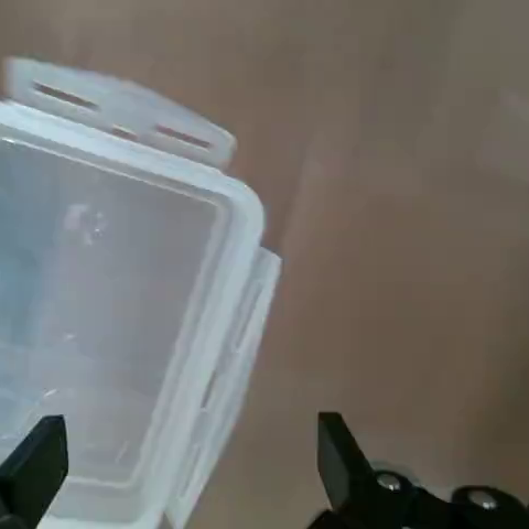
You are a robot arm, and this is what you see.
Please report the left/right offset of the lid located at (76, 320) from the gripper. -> 3.8 inches left
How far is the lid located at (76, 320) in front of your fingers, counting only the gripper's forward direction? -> 6.2 inches
